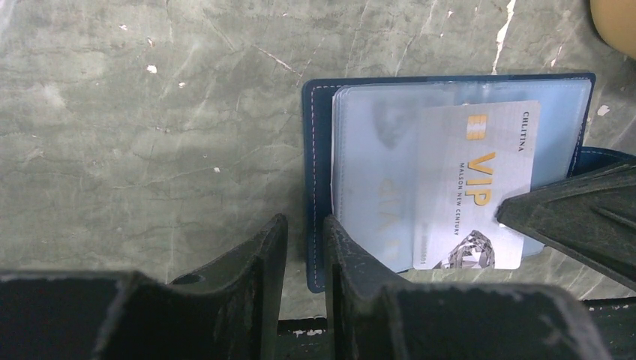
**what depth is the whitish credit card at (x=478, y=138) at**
15 centimeters

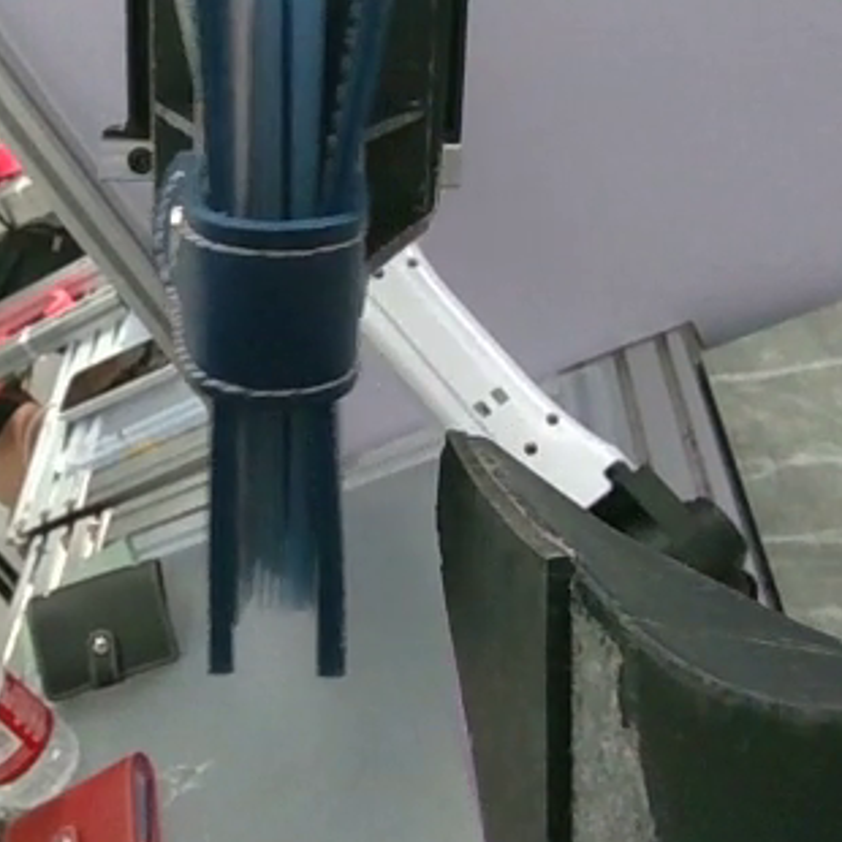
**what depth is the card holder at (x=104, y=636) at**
85 centimeters

